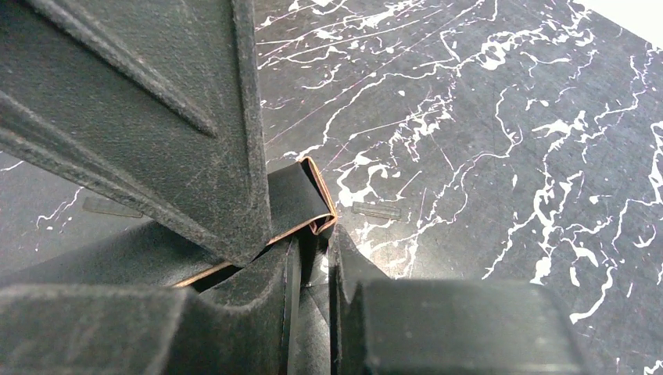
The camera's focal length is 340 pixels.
Is the separation between point 77,131 and the camera under 20 centimetres?
Yes

How far back from the lens is point 29,258? Report lengths in centimeters.
16.0 centimetres

Which sits further from the lens, point 554,103 or point 626,220?
Point 554,103

